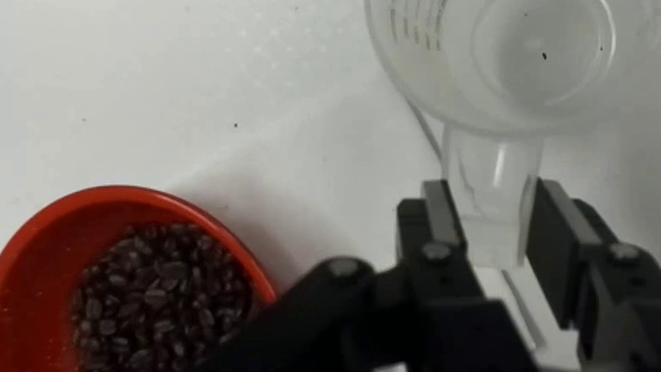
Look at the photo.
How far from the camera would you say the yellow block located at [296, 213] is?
I can't answer that: there isn't a yellow block in the photo.
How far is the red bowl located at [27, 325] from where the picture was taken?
About 34.0 centimetres
